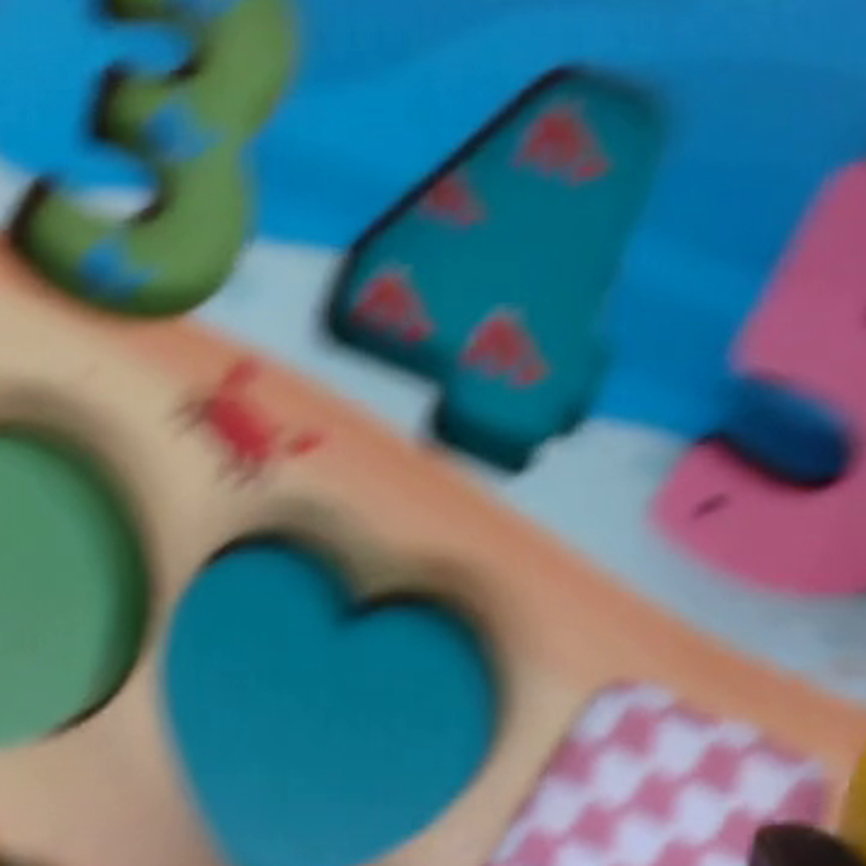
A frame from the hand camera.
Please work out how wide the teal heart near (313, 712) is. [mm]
Approximately 33mm
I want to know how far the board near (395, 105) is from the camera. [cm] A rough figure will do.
Approximately 14cm
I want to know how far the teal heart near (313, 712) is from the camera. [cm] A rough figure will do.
Approximately 14cm
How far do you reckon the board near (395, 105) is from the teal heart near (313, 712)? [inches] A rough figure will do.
Approximately 2in
